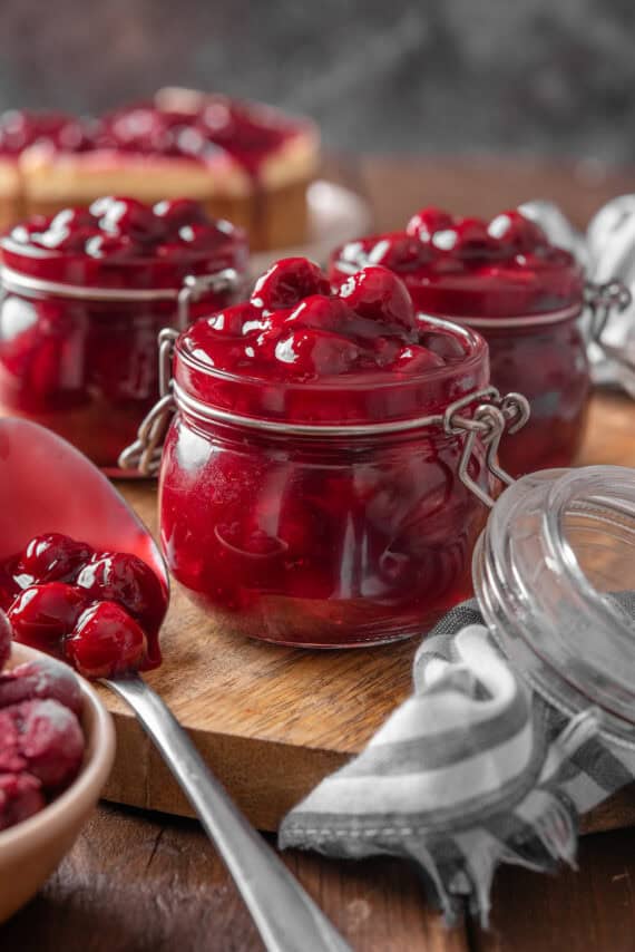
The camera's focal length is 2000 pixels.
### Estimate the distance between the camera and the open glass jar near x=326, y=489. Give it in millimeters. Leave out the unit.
513

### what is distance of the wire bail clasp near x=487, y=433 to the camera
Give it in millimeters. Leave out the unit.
539

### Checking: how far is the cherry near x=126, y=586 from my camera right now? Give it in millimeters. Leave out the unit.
531

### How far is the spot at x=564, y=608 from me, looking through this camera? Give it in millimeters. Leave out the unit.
478

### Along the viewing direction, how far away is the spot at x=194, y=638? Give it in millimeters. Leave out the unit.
548

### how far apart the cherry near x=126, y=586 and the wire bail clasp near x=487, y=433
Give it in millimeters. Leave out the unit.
105

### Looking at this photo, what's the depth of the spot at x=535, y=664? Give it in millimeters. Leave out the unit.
480

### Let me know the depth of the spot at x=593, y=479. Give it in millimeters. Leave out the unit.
513

